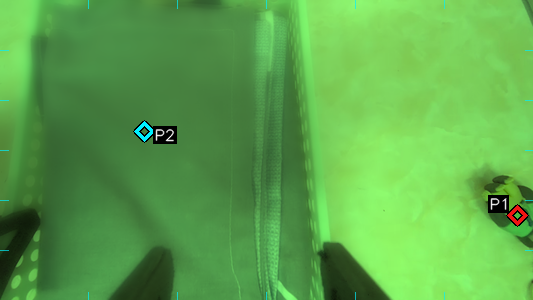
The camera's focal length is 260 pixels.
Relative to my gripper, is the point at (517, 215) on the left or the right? Should be right.
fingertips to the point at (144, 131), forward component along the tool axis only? Roughly 13.0 centimetres ahead of the tips.
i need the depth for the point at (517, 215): It's about 22.5 centimetres away.
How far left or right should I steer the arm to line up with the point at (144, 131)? Maybe 8.5 centimetres to the left.
